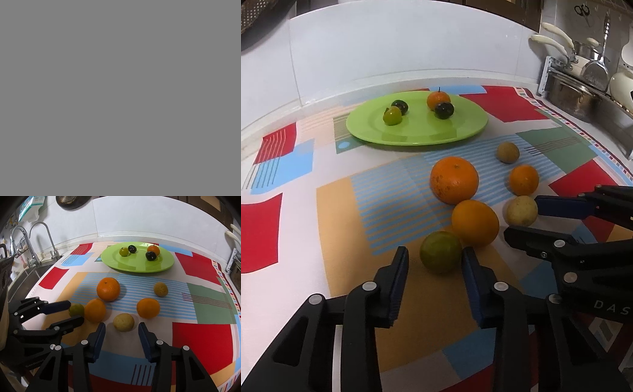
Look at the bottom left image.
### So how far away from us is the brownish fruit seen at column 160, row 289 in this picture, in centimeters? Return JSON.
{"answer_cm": 15.0}

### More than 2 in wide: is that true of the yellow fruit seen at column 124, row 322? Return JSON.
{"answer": false}

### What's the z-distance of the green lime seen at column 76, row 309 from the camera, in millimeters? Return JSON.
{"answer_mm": 132}

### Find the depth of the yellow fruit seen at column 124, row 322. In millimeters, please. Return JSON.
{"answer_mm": 115}

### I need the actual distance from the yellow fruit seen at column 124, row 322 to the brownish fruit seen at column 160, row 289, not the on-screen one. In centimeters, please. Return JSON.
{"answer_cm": 8.7}

